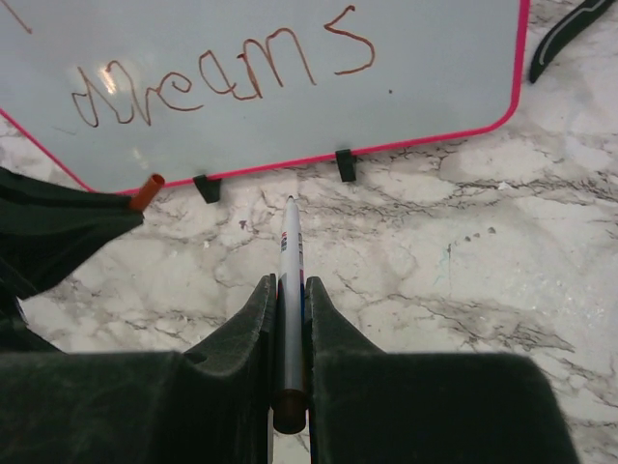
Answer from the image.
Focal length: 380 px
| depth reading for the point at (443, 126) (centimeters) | 29.2 |
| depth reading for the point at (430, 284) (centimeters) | 30.8 |
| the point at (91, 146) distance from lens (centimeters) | 35.5 |
